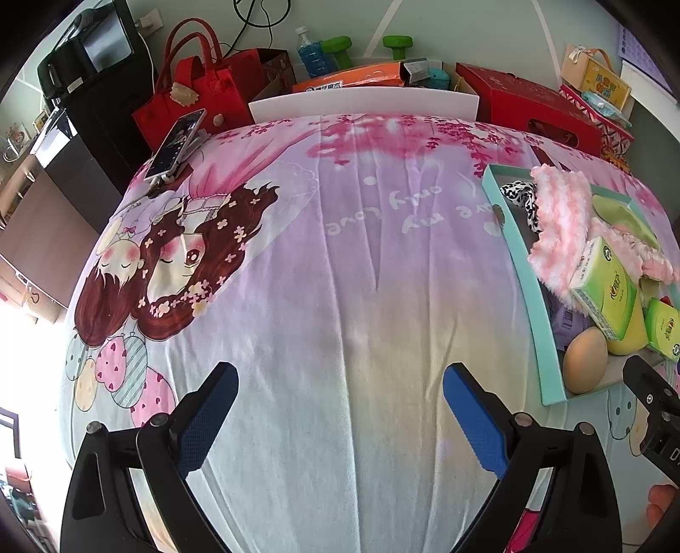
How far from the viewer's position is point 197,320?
0.20 m

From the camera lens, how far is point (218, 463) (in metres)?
0.15

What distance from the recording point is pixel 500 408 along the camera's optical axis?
71 mm

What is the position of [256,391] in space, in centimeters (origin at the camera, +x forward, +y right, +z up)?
(16.9, -5.8, -6.9)

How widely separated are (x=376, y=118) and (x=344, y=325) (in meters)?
0.33

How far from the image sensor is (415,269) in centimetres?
20.0

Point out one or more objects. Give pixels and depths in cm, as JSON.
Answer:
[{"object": "cartoon-print bedsheet", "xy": [340, 264], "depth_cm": 21.0}]

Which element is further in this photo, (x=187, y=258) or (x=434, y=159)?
(x=434, y=159)

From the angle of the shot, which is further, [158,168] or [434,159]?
[158,168]

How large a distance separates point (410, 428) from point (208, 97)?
1.970ft

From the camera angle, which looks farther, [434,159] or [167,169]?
[167,169]

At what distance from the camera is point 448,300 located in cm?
18.4

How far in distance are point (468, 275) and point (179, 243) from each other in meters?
0.29

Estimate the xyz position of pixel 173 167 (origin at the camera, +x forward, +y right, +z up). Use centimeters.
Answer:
(31.4, -25.8, 19.6)

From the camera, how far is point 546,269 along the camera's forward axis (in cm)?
14.1

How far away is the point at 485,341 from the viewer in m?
0.17

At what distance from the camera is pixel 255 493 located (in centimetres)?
13.4

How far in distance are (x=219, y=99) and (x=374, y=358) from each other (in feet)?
1.71
